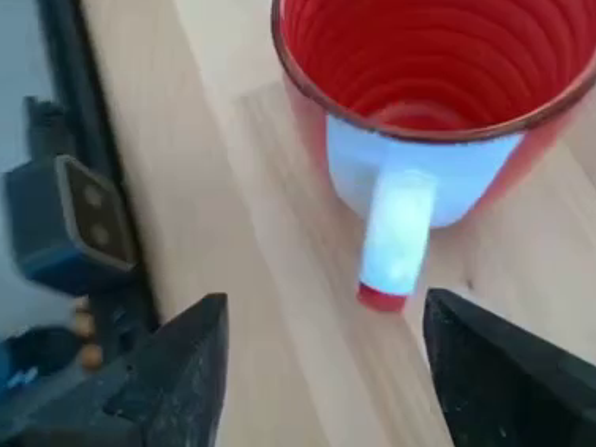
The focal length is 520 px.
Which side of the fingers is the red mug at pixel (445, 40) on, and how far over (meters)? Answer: right: 0.050 meters
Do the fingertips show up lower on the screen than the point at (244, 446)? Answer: no
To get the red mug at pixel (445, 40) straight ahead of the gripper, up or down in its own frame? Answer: up
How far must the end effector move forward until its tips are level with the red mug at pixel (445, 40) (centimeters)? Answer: 10.3 centimeters
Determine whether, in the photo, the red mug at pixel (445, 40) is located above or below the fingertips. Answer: above
